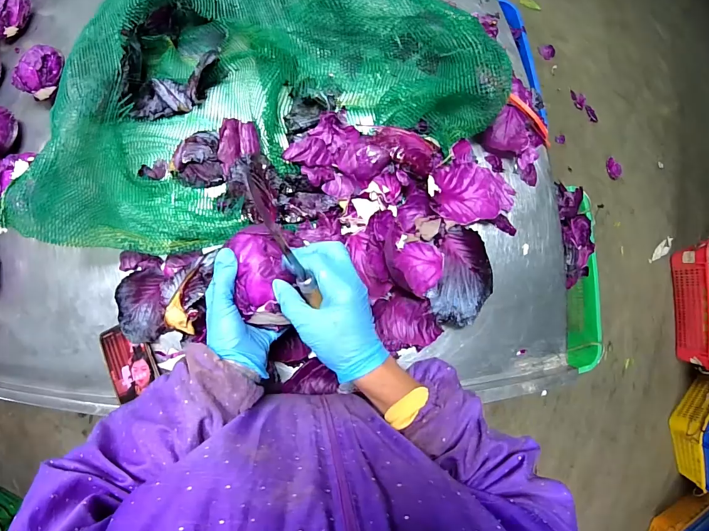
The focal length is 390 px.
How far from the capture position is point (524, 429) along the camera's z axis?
1.399m

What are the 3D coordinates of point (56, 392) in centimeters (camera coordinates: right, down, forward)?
(-48.8, 22.5, 48.0)

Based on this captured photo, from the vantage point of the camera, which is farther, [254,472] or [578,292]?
[578,292]

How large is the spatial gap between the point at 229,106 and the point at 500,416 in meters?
1.460

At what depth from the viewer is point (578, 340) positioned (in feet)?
4.176

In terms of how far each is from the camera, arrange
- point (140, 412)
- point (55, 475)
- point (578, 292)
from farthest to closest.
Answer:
point (578, 292) > point (140, 412) > point (55, 475)

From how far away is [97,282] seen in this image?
1.661ft

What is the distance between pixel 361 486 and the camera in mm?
247

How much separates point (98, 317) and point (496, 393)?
2.016 ft

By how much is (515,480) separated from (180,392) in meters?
0.314

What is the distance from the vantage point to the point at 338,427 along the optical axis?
336 millimetres

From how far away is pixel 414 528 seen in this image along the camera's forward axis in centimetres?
20.9

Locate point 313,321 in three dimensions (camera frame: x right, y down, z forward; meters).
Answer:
(-0.036, 0.050, 0.339)

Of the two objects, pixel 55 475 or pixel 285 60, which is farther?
pixel 285 60

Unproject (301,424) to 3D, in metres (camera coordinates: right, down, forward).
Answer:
(-0.046, 0.152, 0.343)

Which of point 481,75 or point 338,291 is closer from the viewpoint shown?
point 338,291

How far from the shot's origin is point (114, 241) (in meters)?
0.452

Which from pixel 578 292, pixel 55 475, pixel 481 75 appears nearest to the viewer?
pixel 55 475

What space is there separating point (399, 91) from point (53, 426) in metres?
1.761

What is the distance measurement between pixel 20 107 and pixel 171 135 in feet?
1.315

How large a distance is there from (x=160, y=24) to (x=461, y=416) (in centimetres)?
70.4

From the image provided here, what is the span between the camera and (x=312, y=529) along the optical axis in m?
0.202

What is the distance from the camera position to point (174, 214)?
0.511m
